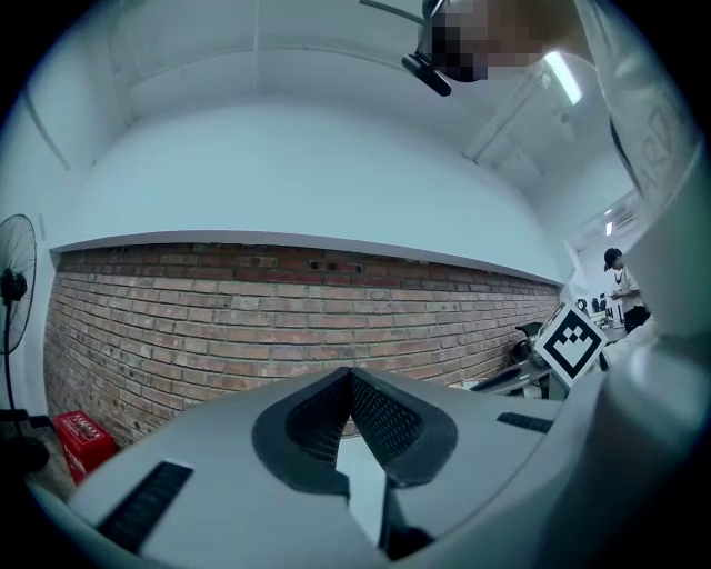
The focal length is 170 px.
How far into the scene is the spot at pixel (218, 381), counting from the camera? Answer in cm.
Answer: Roughly 47.0cm from the viewpoint.
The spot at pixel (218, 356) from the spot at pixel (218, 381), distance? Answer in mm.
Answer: Looks like 98mm.
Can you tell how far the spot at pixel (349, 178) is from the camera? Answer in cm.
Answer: It's 76.8cm away.
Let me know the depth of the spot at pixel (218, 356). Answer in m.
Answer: 0.501m from the camera.
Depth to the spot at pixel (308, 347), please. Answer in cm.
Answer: About 60.4cm.
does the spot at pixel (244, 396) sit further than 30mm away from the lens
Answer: yep
